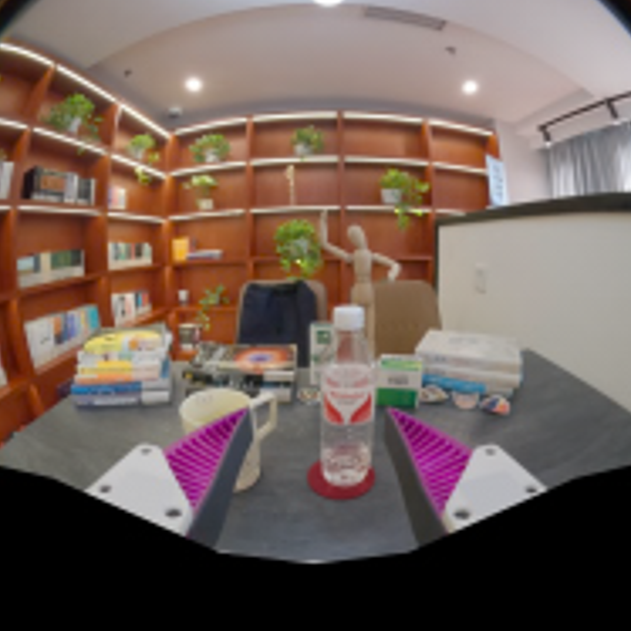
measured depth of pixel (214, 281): 2.7 m.
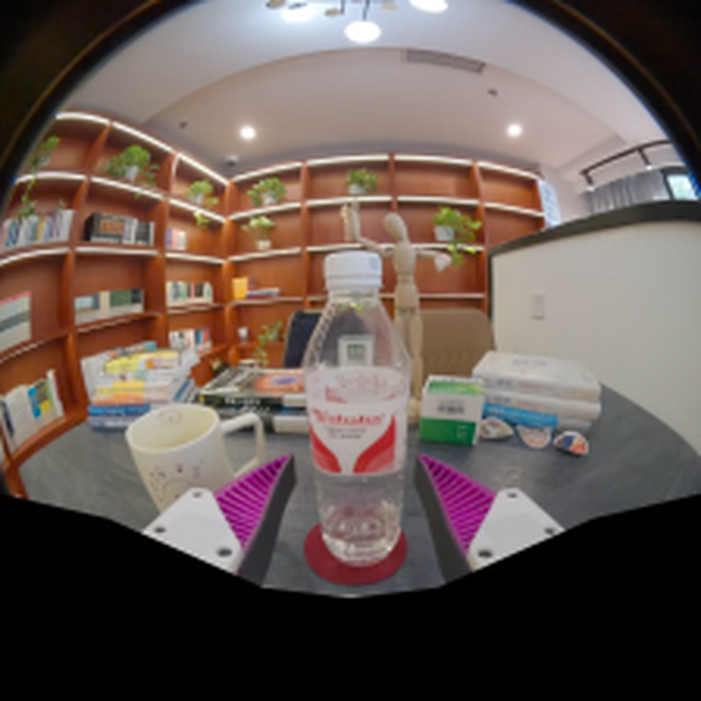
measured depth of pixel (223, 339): 2.6 m.
